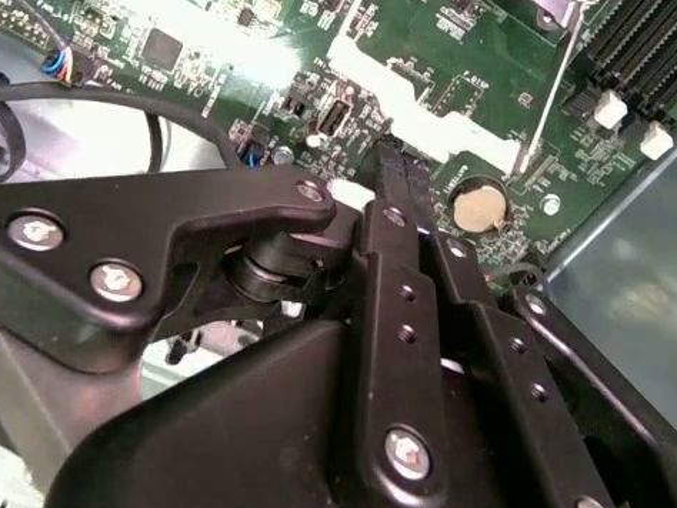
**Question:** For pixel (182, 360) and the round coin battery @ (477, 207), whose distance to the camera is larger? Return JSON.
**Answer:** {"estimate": "round coin battery @ (477, 207)"}

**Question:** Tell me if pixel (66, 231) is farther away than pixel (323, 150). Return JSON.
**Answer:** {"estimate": false}

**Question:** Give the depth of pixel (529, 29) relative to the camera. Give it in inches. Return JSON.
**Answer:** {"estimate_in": 6.9}

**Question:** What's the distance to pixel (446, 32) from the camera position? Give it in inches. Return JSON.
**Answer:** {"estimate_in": 6.9}

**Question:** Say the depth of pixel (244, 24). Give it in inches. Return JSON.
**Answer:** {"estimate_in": 6.9}

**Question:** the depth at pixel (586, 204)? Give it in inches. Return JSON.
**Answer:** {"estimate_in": 8.3}

